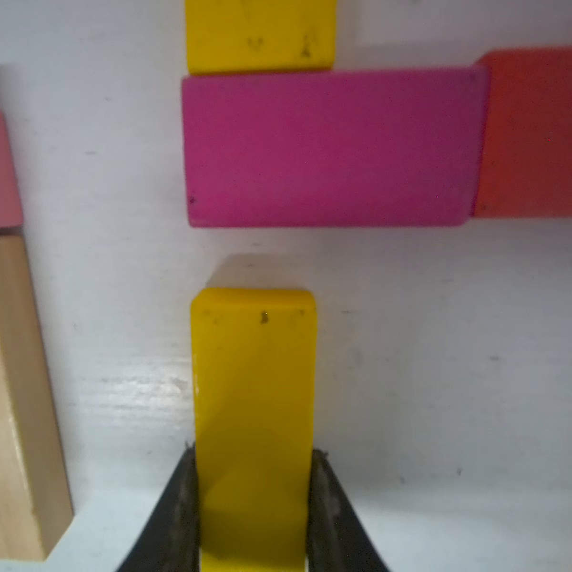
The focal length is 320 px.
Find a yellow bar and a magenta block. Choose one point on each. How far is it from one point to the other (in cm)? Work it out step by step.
Yellow bar: at (260, 35), depth ≈ 6.4 cm
Magenta block: at (329, 149), depth ≈ 6.7 cm
Difference in the image plane ≈ 2.5 cm
Depth difference = 6.7 - 6.4 = 0.3 cm
Total distance = √(difference in the image plane² + depth difference²) = √(2.5² + 0.3²) = 2.5 cm
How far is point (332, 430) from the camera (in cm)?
9.4
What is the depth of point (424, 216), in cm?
6.8
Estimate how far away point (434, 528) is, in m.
0.098
